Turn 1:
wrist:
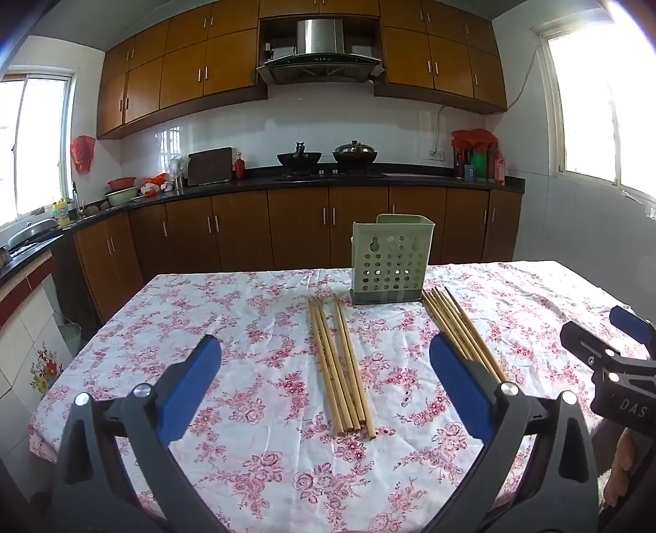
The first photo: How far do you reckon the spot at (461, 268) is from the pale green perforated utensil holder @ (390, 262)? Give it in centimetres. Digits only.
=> 27.4
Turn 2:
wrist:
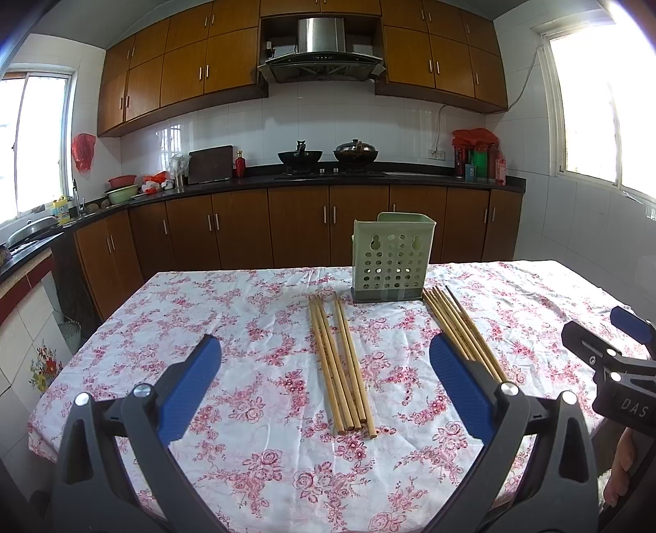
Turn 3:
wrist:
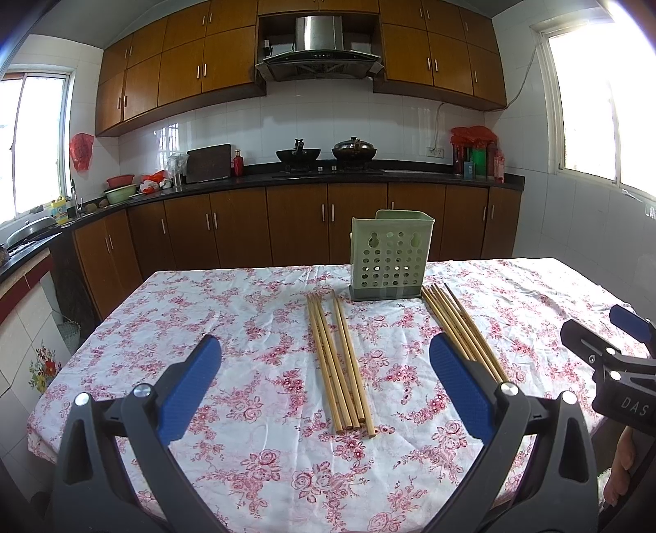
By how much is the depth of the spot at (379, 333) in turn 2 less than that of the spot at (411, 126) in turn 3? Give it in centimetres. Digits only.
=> 145.3
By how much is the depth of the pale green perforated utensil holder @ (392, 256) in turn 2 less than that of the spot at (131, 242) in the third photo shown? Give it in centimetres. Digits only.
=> 109.7
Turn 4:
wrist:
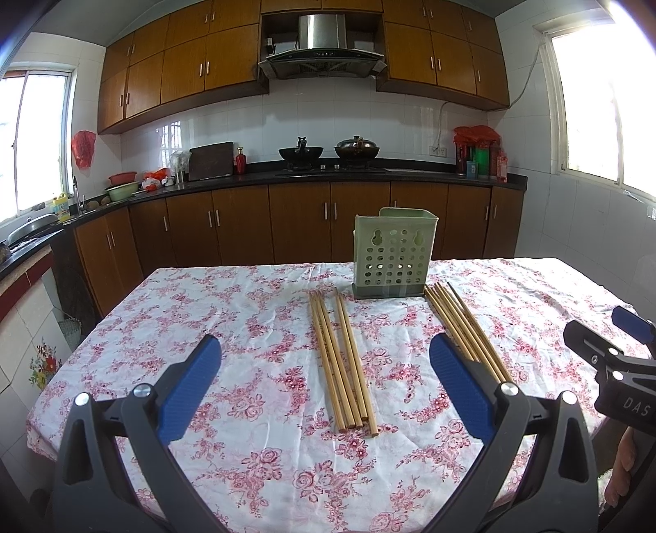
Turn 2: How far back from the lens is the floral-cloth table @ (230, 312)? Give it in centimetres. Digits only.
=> 39.2
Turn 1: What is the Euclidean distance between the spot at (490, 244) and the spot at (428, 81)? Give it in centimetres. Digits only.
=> 130.7
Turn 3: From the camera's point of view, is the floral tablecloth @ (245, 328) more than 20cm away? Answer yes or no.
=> yes
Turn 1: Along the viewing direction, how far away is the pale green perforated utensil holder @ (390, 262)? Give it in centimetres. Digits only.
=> 39.4
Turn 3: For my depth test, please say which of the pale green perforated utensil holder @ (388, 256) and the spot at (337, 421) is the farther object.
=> pale green perforated utensil holder @ (388, 256)
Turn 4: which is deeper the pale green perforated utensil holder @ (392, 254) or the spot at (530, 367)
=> pale green perforated utensil holder @ (392, 254)
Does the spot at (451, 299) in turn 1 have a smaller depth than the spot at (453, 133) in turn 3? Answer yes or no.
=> yes
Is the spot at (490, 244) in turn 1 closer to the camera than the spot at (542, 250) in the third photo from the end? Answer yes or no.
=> no
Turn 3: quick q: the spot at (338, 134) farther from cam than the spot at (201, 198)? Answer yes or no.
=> yes
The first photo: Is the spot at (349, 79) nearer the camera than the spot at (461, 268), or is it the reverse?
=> spot at (461, 268)
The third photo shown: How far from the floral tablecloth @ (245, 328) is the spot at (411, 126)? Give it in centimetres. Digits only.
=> 210.6
